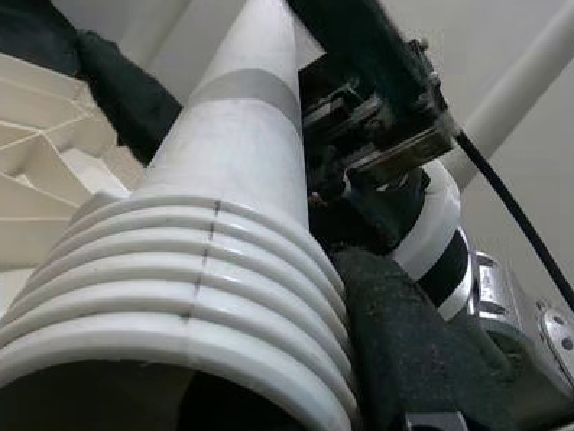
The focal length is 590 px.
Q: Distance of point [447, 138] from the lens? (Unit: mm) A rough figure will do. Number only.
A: 157
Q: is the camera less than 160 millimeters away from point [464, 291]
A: no
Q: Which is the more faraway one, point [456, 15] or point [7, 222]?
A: point [456, 15]
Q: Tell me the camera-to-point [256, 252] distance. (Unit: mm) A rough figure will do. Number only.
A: 65
